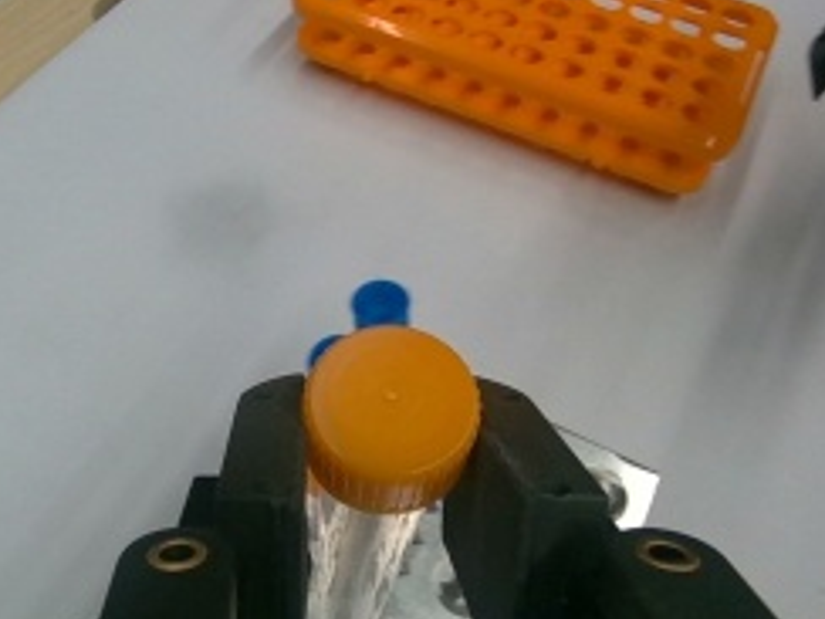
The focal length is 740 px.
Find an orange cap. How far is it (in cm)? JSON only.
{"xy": [393, 397], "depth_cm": 9.6}
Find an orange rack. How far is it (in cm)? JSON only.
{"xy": [606, 72], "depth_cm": 36.7}
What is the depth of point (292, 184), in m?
0.39
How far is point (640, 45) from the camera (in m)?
0.39
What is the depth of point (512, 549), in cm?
7.9
